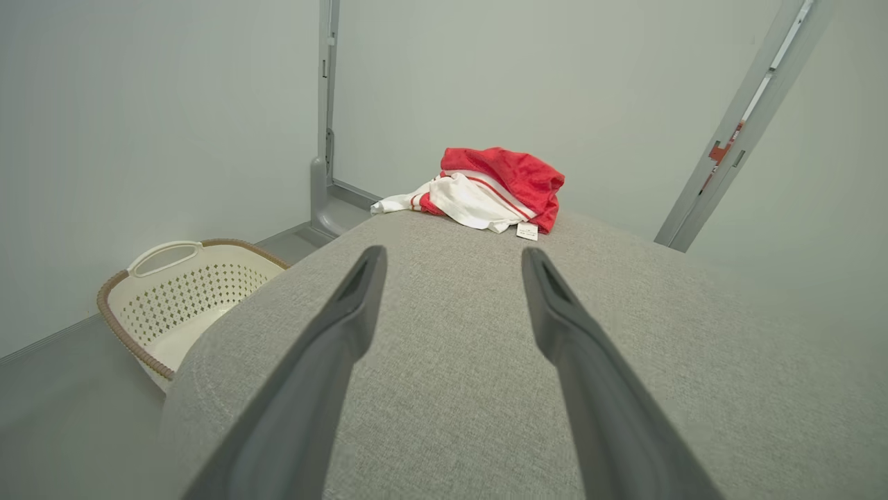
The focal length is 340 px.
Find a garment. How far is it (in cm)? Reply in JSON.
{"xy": [496, 187], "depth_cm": 43.3}
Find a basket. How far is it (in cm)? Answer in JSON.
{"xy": [181, 292], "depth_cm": 60.3}
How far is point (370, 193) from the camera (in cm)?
109.1
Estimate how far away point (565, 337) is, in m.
0.075
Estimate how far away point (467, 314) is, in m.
0.287
